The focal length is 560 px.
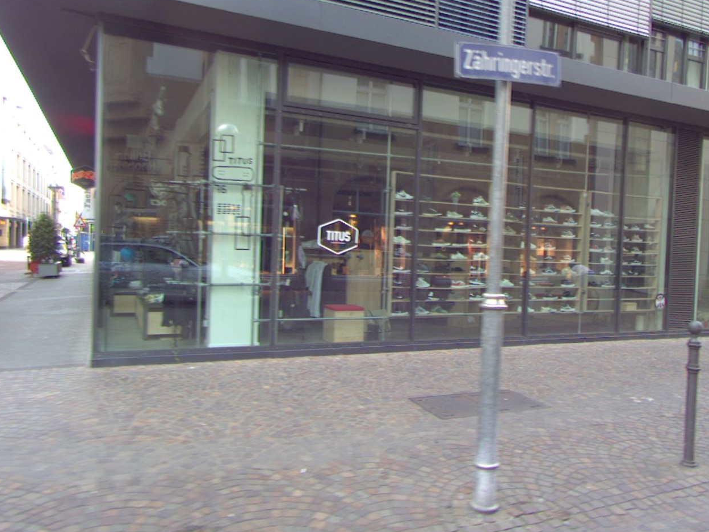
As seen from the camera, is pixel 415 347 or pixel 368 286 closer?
pixel 415 347

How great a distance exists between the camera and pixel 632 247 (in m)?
10.1

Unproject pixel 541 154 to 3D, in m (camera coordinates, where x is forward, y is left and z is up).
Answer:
(21.45, -7.22, 4.12)

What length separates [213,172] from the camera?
7199 millimetres

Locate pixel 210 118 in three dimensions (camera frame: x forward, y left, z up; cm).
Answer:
(725, 186, 182)

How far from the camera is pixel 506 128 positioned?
129 inches

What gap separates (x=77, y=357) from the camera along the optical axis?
6511mm

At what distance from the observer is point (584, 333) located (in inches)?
367

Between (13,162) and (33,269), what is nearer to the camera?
(33,269)

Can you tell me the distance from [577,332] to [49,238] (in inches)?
755

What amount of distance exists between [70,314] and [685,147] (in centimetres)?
1158

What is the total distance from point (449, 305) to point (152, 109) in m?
6.02

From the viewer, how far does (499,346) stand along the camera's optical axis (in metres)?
8.15

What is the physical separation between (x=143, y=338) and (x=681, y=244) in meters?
9.39

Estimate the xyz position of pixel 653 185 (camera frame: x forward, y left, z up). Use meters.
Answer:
(10.45, -5.65, 1.45)

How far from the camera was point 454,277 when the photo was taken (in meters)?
10.2

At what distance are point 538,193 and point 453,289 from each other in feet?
30.1

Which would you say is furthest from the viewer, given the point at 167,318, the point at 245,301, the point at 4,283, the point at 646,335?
the point at 4,283

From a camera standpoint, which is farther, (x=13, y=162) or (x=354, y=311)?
(x=13, y=162)

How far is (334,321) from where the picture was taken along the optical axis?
7.86 m

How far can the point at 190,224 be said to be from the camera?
6.91 m

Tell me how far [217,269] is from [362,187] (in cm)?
1378

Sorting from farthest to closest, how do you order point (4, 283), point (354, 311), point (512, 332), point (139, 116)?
point (4, 283)
point (512, 332)
point (354, 311)
point (139, 116)
